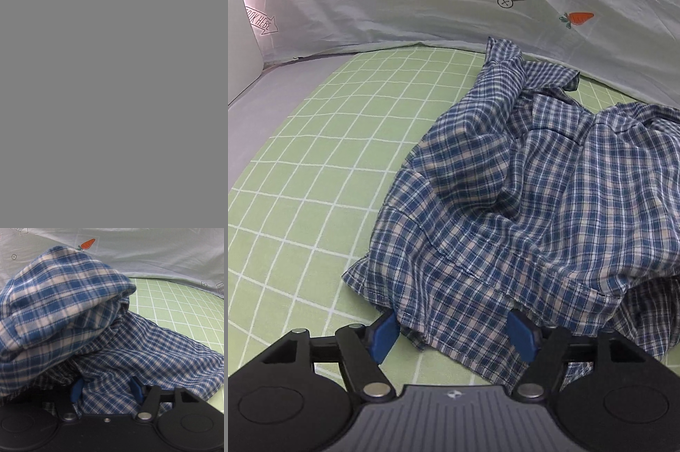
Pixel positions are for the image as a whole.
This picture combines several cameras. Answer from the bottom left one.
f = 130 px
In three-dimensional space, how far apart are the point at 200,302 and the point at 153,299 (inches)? 6.5 inches
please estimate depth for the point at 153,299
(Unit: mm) 306 millimetres
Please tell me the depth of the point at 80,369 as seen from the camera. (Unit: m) 0.120 metres
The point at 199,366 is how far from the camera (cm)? 13.2 centimetres
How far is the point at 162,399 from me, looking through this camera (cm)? 8.1 centimetres
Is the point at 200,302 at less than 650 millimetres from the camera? yes
